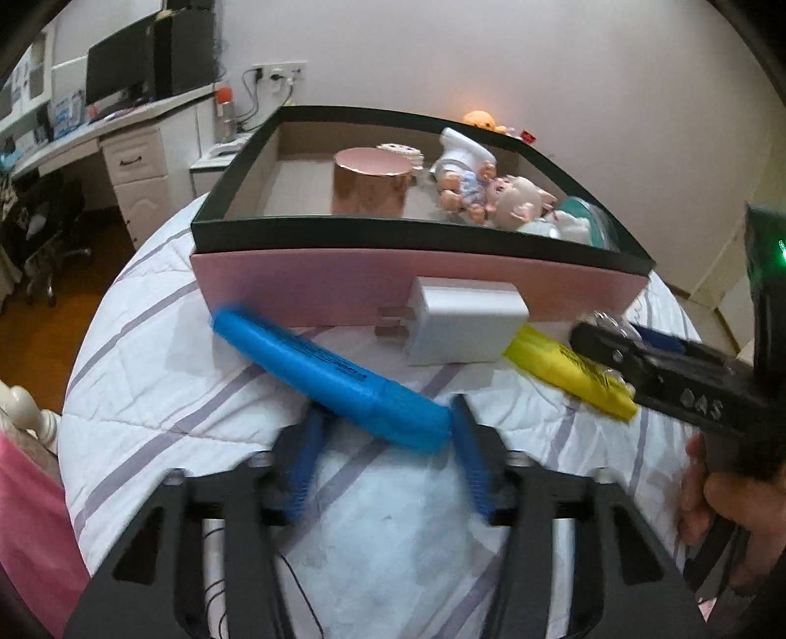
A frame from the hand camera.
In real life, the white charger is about 0.061 m long.
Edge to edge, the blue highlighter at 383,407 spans 0.019 m.
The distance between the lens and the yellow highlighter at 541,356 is 0.140 m.
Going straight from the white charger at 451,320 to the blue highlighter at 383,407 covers 0.043 m.
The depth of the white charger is 0.117 m.
